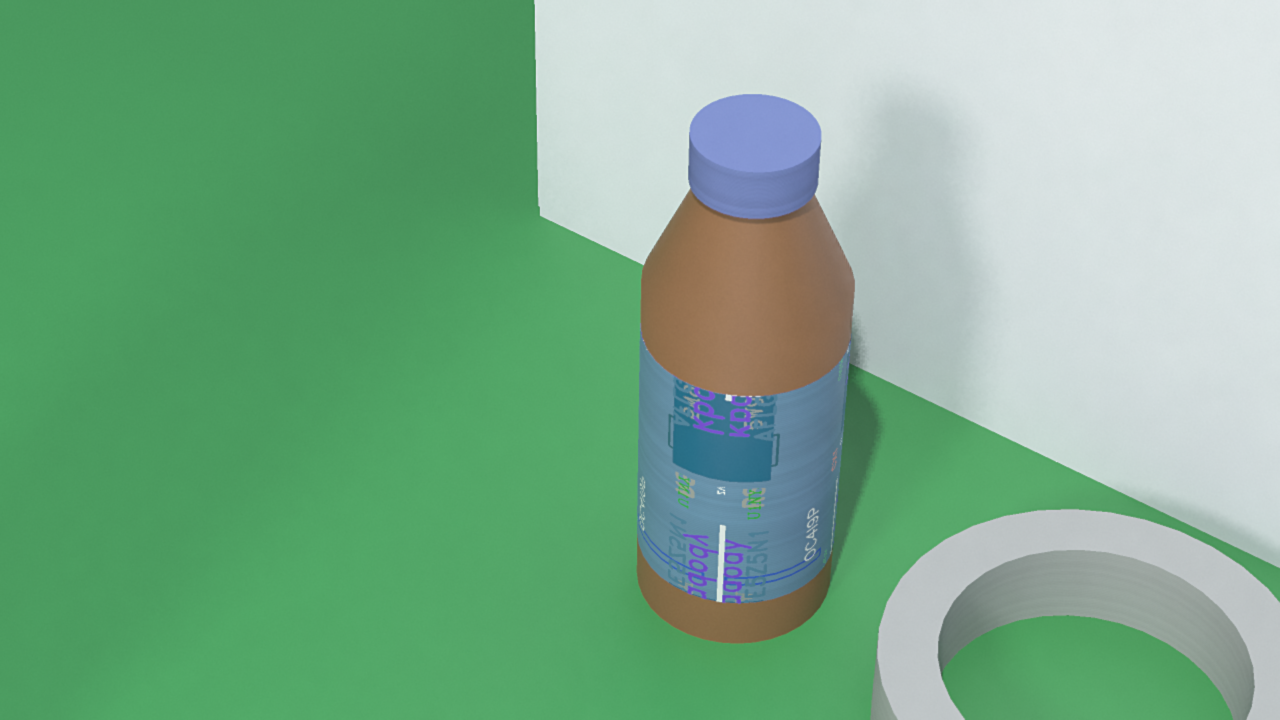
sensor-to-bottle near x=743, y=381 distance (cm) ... 60.6
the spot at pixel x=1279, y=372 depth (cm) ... 65.1
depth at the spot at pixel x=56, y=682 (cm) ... 65.2
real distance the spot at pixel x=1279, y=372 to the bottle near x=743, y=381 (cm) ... 14.3
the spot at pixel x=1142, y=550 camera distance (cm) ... 65.8
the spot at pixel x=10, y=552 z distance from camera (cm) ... 68.6
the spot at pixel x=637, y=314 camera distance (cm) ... 76.2
